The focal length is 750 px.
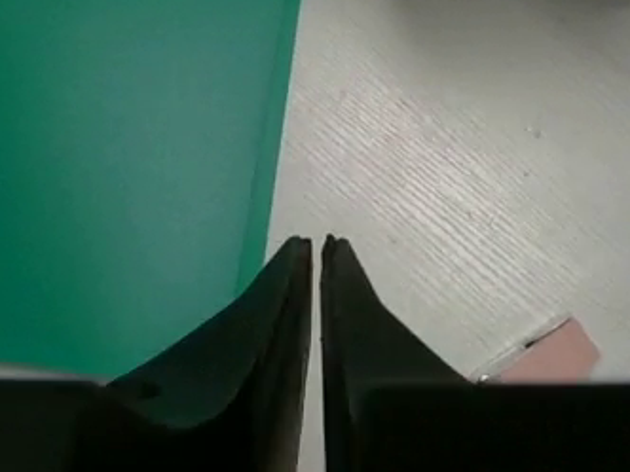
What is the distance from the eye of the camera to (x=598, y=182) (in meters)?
0.39

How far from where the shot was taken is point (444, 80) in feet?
1.32

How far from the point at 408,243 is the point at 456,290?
3.5 cm

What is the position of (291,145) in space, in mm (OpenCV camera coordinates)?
(-13, -50, 407)

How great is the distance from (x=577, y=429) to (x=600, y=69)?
1.327 ft

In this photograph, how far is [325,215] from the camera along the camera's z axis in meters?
0.40

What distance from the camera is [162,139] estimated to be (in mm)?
408

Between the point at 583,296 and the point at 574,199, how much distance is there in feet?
0.17

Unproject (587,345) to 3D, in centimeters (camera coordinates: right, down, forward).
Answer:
(12.9, 5.2, 35.1)

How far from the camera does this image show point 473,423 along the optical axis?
0.03 m

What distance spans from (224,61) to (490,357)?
215 millimetres

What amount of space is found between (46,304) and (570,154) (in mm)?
287

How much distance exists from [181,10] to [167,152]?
0.08 metres

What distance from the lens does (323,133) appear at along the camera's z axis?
40.6 cm

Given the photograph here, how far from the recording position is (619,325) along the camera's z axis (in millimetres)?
378

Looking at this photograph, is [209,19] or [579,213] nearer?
[579,213]

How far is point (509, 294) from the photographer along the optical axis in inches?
15.17

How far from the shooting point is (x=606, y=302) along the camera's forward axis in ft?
1.25

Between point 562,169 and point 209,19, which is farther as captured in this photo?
point 209,19

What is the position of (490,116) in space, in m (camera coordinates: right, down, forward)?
(0.096, -0.066, 0.399)

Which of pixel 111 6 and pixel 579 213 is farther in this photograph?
pixel 111 6
